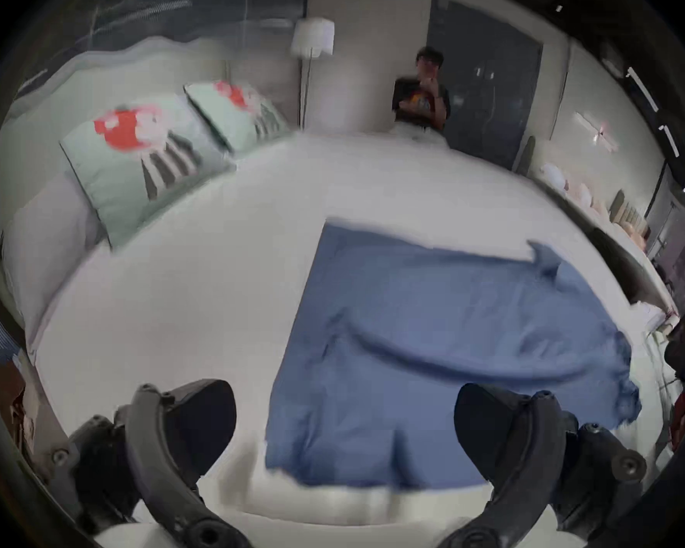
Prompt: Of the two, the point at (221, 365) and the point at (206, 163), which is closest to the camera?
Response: point at (221, 365)

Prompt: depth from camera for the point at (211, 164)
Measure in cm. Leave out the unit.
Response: 46.5

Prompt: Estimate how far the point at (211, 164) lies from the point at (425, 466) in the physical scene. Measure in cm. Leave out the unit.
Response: 70.0

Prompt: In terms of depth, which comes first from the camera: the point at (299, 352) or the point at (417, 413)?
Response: point at (417, 413)

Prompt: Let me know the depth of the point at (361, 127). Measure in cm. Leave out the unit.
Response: 216.0

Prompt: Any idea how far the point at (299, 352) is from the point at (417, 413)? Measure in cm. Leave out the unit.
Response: 12.8

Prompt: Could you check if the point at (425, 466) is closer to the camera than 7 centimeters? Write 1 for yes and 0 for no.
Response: 0

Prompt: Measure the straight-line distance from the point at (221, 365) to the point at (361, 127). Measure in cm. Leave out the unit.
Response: 268.0

